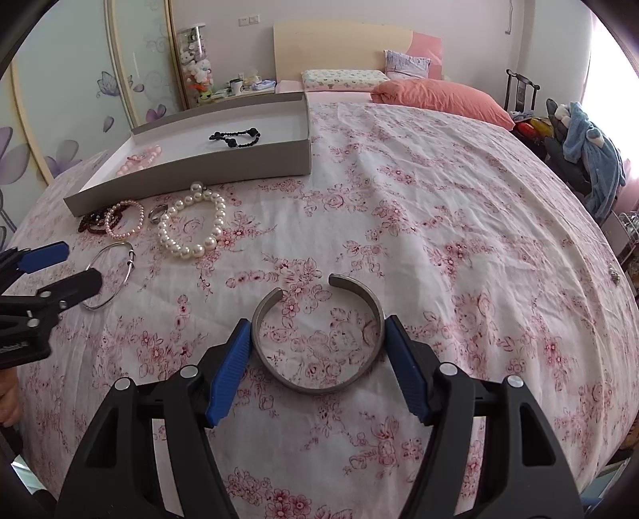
- If I'm looking through this camera, how far away is the flowered bedspread near 439,239?
- 0.16m
- Give me the depth of the point at 384,293.
- 0.14m
- Please compute the straight-line distance between the grey metal cuff near 319,339 and the flowered bedspread near 439,239.
- 0.11m
- From the camera, how far is the grey metal cuff near 319,339?
- 0.12m
- Roughly how far is the point at 354,341 from the point at 310,177 in the actual scene?
- 0.15m
- Looking at this photo, what's the depth of the point at 196,133?
- 0.30m
- Pick the nearer of the point at 465,368 and the point at 159,156.
- the point at 465,368
